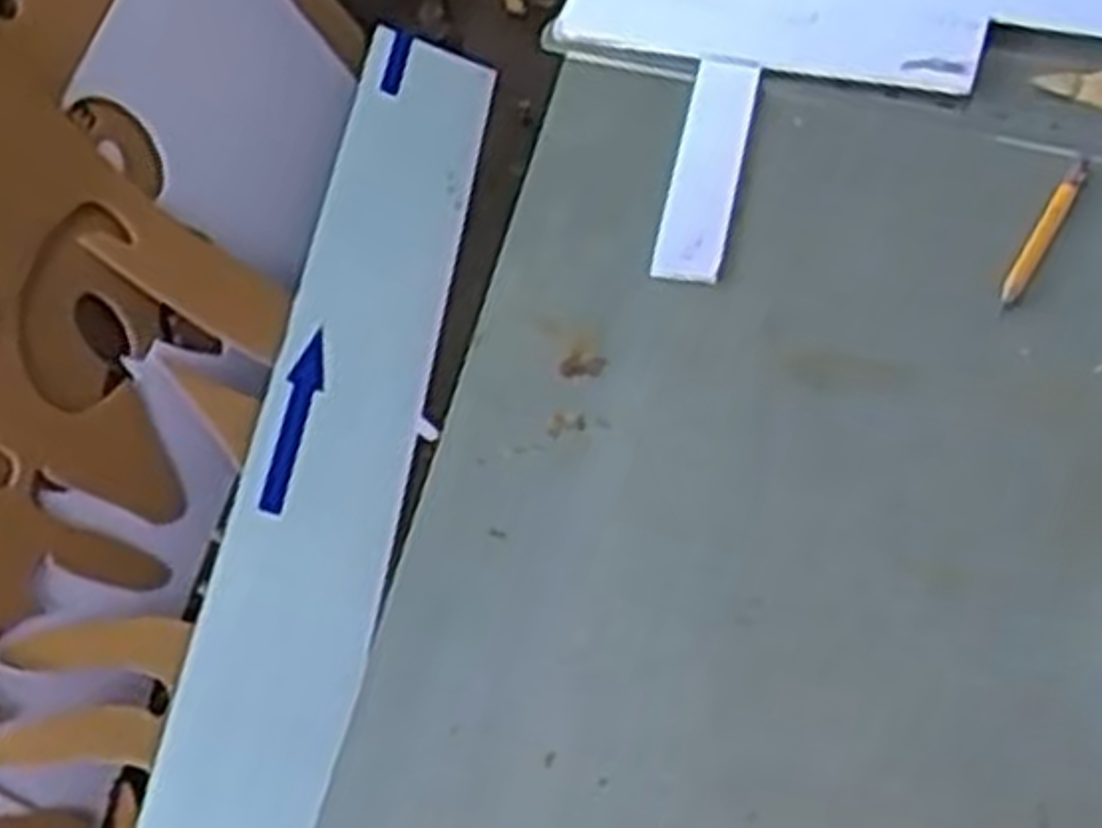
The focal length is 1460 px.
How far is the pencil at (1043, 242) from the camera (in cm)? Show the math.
Opposite edges: (1085, 160), (1002, 306)
True span across the line of sight ≈ 7.1 cm
Span in the image = √((1085 - 1002)² + (306 - 160)²) = 168 px
Distance from the camera = focal length · true span / span in the image = 1460 · 7.1 / 168 = 61.7 cm
